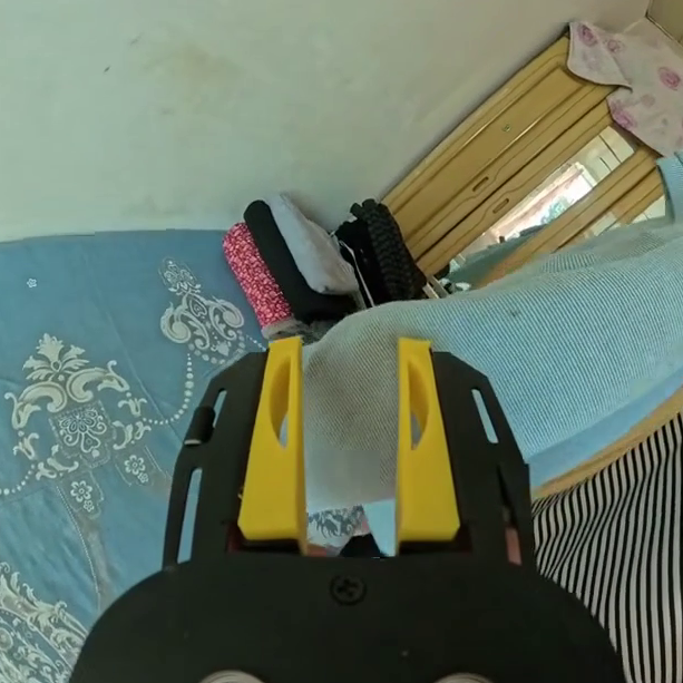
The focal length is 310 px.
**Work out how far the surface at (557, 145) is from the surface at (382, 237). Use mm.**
1112mm.

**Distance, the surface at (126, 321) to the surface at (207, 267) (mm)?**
386mm.

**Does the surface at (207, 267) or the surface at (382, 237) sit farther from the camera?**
The surface at (382, 237).

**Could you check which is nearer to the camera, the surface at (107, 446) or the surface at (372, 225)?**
The surface at (107, 446).

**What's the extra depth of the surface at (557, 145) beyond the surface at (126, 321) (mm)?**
468mm.

